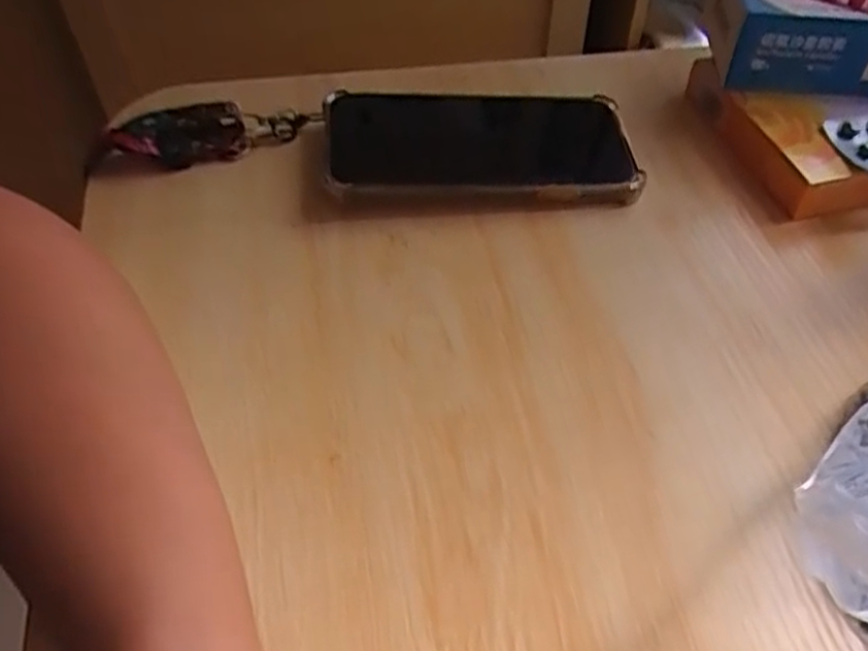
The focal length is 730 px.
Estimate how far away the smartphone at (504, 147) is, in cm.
38.1
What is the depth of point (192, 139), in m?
0.367
